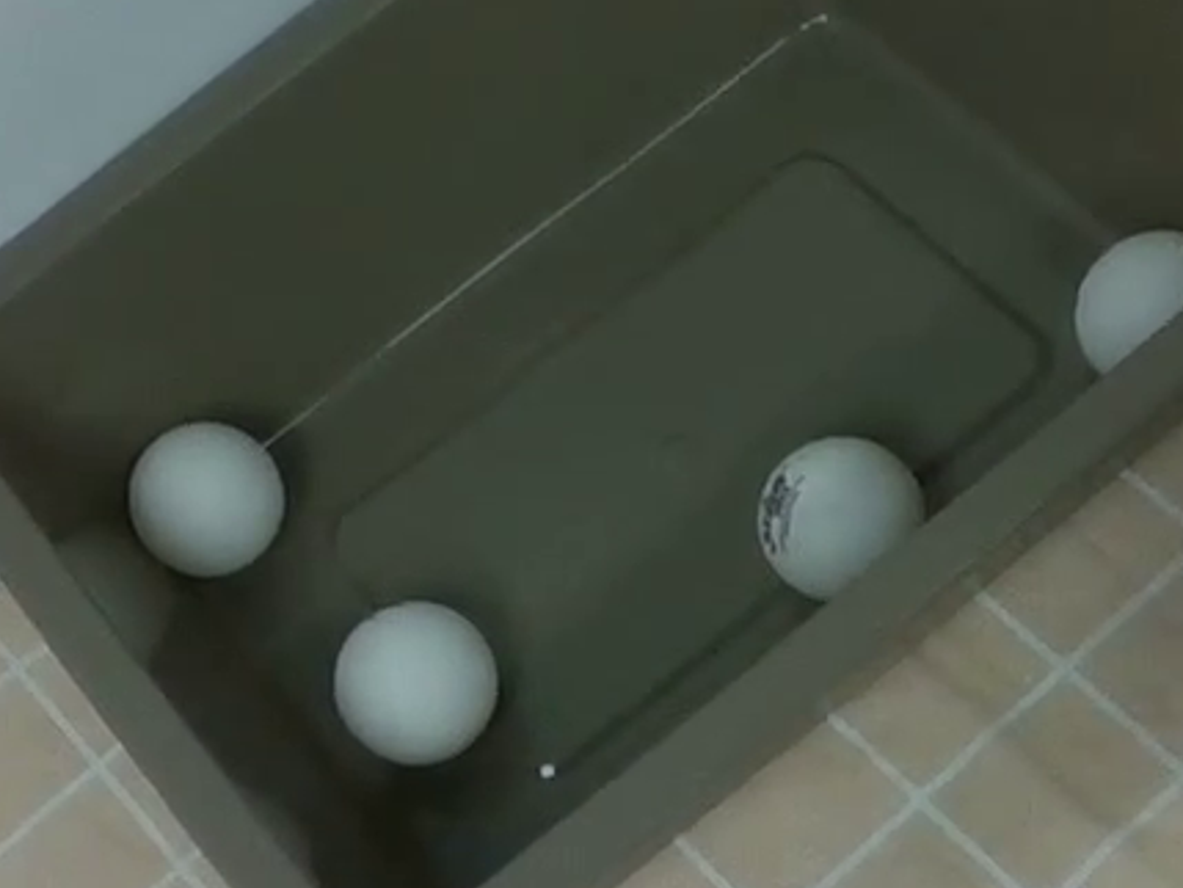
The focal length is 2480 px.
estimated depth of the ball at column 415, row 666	589 millimeters
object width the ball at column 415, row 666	39 millimeters
